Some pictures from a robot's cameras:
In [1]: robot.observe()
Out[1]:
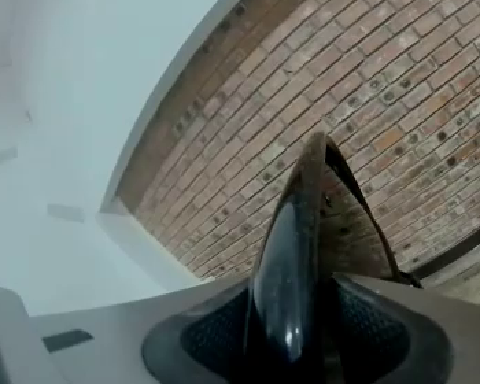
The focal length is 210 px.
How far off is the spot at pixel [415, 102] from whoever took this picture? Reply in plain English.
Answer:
The camera is 18.3 inches from the spot at pixel [415, 102].
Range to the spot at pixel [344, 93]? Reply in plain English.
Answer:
Depth: 22.0 inches.
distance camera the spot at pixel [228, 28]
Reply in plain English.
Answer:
Around 24.2 inches.
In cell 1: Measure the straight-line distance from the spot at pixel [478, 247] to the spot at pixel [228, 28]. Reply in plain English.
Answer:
~54.9 inches
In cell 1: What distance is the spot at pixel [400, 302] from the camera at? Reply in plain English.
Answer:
2.3 inches from the camera.
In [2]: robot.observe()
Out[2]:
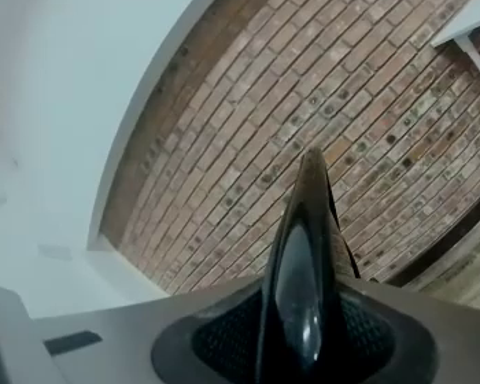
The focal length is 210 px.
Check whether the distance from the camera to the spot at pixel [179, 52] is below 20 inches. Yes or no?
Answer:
No.
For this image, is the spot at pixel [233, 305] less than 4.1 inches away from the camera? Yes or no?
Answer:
Yes.
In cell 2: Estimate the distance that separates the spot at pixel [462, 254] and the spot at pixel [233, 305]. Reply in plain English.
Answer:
Approximately 39.9 inches.
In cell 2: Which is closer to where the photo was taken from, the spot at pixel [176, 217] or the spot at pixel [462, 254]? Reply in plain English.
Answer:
The closer one is the spot at pixel [462, 254].
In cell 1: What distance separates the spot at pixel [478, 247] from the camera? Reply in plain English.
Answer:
20.6 inches or so.
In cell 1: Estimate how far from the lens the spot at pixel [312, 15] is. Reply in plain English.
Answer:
19.3 inches, roughly.
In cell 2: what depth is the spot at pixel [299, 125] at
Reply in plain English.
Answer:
That's 26.1 inches.
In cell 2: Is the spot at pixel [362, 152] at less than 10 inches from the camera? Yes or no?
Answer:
No.
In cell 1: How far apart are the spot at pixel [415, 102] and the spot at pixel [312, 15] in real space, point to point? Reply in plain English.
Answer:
17.7 inches or so.
